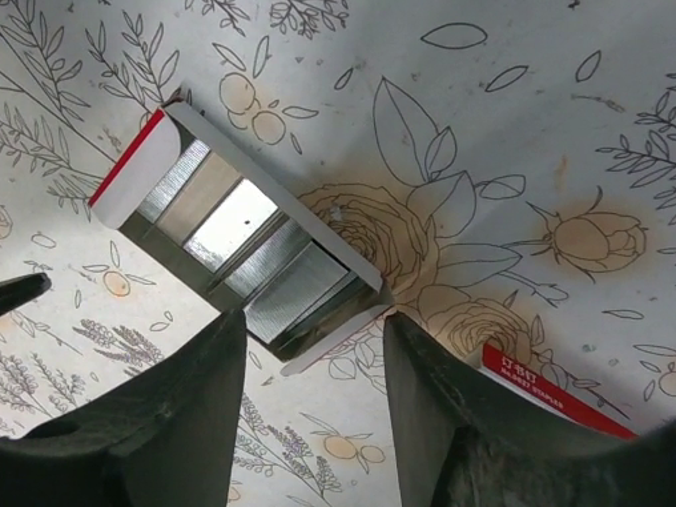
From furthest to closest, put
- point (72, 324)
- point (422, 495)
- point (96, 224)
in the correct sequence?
point (72, 324) > point (96, 224) > point (422, 495)

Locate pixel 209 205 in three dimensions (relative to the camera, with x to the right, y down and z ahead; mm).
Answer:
(-33, -12, 145)

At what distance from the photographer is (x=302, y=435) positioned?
0.192 meters

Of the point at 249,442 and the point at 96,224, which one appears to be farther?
the point at 249,442

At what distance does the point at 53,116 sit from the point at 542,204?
0.123 metres

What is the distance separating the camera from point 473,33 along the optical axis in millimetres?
113

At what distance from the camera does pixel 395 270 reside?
0.148 metres

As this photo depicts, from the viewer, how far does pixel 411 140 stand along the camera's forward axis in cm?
12.8

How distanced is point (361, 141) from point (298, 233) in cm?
2.7

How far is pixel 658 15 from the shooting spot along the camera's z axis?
10.5 cm

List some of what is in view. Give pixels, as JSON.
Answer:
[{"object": "red-and-white box sleeve", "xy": [546, 391]}]

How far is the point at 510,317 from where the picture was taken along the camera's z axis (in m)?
0.147

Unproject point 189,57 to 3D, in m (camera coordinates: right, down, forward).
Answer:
(-0.034, -0.044, 0.129)

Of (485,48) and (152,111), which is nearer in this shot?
(485,48)

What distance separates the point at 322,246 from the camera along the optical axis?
0.140m

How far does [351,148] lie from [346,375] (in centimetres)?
7.3

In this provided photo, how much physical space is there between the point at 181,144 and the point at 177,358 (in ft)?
0.167

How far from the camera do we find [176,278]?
0.167 meters
